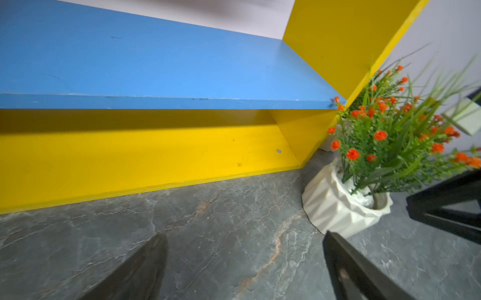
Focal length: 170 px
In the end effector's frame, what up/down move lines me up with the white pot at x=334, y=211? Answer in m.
0.078 m down.
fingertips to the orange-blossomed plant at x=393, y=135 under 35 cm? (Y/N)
Y.
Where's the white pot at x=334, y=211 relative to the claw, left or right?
Right.
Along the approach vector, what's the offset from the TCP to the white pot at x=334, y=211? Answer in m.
0.096 m.
